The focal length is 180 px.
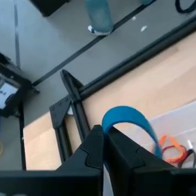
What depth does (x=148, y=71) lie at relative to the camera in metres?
0.368

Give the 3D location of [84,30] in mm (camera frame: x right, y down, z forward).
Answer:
(-140, -691, 1810)

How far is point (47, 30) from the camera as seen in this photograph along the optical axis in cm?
214.6

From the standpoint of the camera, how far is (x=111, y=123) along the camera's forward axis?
10.2 cm

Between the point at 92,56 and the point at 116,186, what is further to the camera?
the point at 92,56

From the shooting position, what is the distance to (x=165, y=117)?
0.317 meters

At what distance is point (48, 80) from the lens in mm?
1759

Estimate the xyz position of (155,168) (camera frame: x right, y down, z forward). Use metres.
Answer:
(0.019, 0.023, 0.058)

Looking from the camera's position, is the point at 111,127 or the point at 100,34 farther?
the point at 100,34

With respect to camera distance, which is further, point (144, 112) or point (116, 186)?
point (144, 112)

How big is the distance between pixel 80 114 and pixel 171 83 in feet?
0.619

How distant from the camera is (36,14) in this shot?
2.451 metres

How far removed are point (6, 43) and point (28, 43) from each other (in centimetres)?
55.8

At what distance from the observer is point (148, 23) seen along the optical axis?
4.888 feet

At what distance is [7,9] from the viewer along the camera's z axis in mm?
3042

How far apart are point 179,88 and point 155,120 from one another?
0.071 metres

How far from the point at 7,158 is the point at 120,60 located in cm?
130.7
